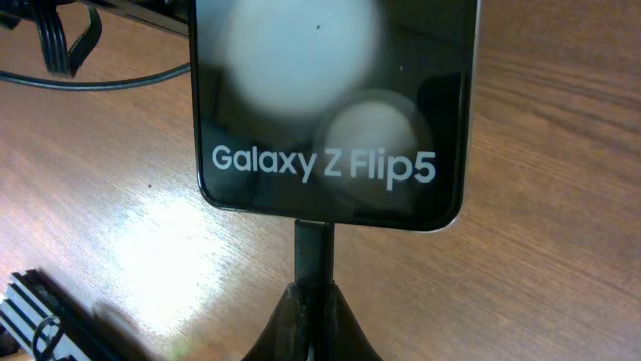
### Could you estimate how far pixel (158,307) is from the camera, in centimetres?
Roughly 30.1 cm.

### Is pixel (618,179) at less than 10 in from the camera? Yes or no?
yes

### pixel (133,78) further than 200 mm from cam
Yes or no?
yes

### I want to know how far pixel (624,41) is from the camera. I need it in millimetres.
The camera is 182 mm from pixel (624,41).

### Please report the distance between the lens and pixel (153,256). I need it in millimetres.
Somewhere near 305 mm.

